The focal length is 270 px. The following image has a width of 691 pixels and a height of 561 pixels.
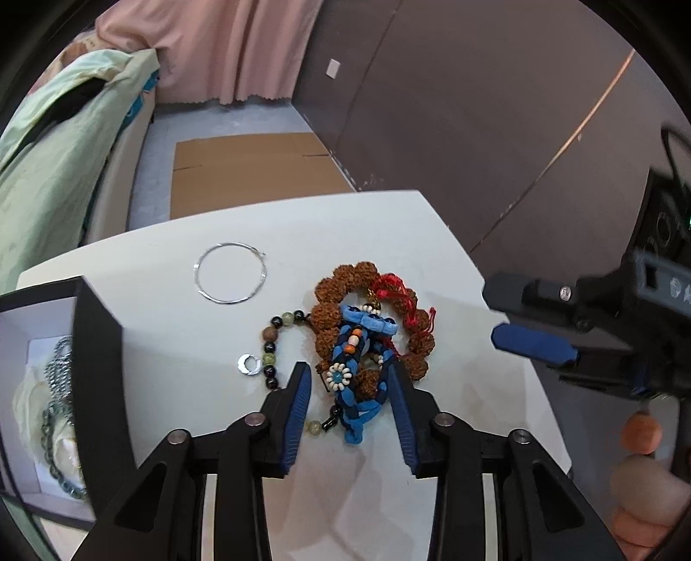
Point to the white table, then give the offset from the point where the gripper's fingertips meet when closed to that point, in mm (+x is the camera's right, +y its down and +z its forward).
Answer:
(454, 268), offset (98, -64, 101)

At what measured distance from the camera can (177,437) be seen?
2.38 inches

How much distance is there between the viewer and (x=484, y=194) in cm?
52.3

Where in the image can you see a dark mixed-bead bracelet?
(270, 345)

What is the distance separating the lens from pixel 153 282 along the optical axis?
0.464 feet

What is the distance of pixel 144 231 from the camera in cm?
15.4

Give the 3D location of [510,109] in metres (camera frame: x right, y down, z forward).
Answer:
(0.350, -0.411, 0.381)

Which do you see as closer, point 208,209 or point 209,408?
point 209,408

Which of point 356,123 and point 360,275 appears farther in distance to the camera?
point 356,123

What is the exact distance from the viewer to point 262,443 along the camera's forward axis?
0.218ft

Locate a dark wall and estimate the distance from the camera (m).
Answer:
(475, 130), 0.477 m

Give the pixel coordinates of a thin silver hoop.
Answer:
(231,278)

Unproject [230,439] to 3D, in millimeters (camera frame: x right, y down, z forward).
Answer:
(-34, 40, 64)

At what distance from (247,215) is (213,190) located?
72.8 cm

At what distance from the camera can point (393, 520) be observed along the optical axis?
0.381ft

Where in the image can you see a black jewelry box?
[87,345]

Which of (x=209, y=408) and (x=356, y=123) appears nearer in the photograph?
(x=209, y=408)

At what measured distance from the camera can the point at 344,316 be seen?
14.5cm

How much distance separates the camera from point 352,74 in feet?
2.46

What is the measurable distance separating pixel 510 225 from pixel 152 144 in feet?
4.41

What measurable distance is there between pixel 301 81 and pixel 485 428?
1.62 metres

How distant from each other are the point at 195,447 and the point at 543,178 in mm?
616

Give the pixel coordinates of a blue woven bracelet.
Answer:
[354,371]
